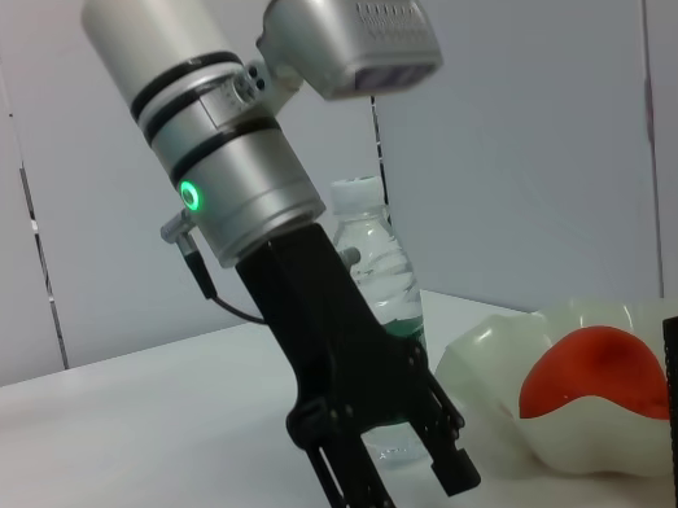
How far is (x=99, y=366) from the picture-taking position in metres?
0.821

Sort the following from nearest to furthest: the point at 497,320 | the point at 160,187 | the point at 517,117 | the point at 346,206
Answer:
the point at 346,206
the point at 497,320
the point at 517,117
the point at 160,187

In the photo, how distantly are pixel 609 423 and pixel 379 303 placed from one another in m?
0.148

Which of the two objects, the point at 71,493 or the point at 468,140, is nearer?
the point at 71,493

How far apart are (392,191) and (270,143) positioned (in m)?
0.640

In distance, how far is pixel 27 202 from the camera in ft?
2.672

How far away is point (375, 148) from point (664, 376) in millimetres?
565

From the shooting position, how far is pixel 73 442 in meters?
0.614

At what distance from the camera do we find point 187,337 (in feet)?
2.962

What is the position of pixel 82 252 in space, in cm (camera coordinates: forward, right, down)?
(84.1, -27.2, -0.2)

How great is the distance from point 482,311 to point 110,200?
412 mm

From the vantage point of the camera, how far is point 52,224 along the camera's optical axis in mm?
826

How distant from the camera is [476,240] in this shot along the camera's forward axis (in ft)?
2.754

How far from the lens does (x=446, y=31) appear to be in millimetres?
808

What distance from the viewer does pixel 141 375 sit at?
76.8 centimetres

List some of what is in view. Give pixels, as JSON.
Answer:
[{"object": "clear bottle", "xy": [377, 279]}]

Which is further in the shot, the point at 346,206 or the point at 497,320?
the point at 497,320

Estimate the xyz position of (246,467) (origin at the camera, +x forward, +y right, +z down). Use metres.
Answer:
(0.520, -0.061, 0.142)
